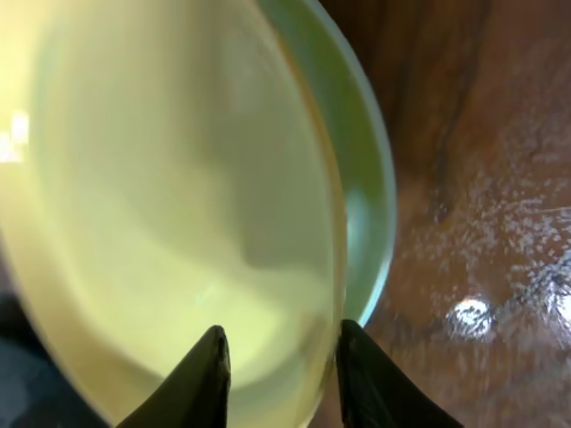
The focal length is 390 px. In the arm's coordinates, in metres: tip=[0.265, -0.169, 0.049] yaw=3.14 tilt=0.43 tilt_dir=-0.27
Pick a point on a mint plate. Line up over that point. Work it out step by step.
Mint plate: pixel (374, 203)
Where the gripper would land: (330, 269)
Error right in the image ≈ 0.012 m
Error up in the image ≈ 0.025 m
Image right, in the arm's axes = (cos(yaw), sin(yaw)) = (cos(3.14), sin(3.14)) = (-1.000, 0.002)
Image up, in the arm's axes = (-sin(yaw), cos(yaw)) = (-0.002, -1.000)
Move = error right × image right + error up × image up = 0.012 × (-1.000, 0.002) + 0.025 × (-0.002, -1.000) = (-0.012, -0.025) m
New position = tip + move = (0.265, -0.169) + (-0.012, -0.025) = (0.253, -0.194) m
Length of the move = √((-0.012)² + (-0.025)²) = 0.028 m
Lined up before moving (within 0.02 m)? 0.028 ≥ 0.02, so no
